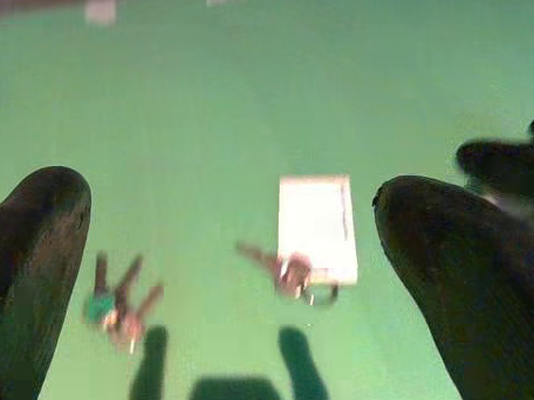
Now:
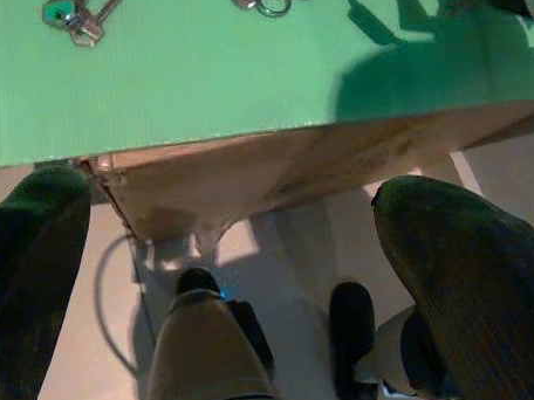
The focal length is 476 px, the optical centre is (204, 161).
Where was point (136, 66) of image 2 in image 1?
[176, 370]
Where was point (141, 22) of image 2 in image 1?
[181, 317]
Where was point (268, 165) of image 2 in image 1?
out of view
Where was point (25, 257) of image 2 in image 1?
on the gripper
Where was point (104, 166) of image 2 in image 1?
out of view
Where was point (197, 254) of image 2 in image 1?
out of view
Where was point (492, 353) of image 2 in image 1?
on the gripper
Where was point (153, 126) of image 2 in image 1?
out of view
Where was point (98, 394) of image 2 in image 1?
out of view
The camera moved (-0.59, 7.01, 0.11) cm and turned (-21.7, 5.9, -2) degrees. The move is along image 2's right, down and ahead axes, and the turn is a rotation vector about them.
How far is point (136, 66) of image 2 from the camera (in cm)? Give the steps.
Same point in image 1: (176, 370)
Lens distortion: small
Without the rotation = (176, 370) rotated by (21.7, -5.9, 2) degrees = (126, 177)
Parallax in y = 177 - 66 = 111 px
Pixels from centre = 177 - 161 = 16 px
Depth = (focal length * move down - pixels from centre * move ahead) / parallax = (476 * 7.01 - 16 * 0.11) / 111 = (3336.76 - 1.76) / 111 = 3335 / 111 = 30.0 cm
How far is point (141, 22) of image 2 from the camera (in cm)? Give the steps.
Same point in image 1: (181, 317)
Lens distortion: small
Without the rotation = (181, 317) rotated by (21.7, -5.9, 2) degrees = (131, 130)
Parallax in y = 130 - 22 = 108 px
Pixels from centre = 130 - 161 = -31 px
Depth = (focal length * move down - pixels from centre * move ahead) / parallax = (476 * 7.01 - (-31) * 0.11) / 108 = (3336.76 - (-3.41)) / 108 = 3340.17 / 108 = 30.9 cm
